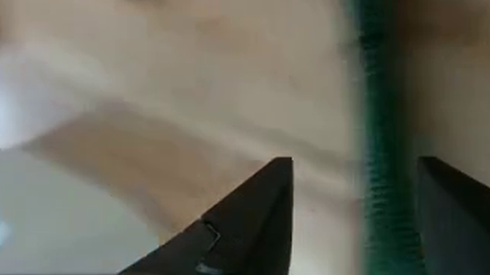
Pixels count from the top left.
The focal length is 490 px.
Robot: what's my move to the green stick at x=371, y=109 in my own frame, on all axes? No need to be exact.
0 centimeters to the right, 1 centimeter up, 3 centimeters forward
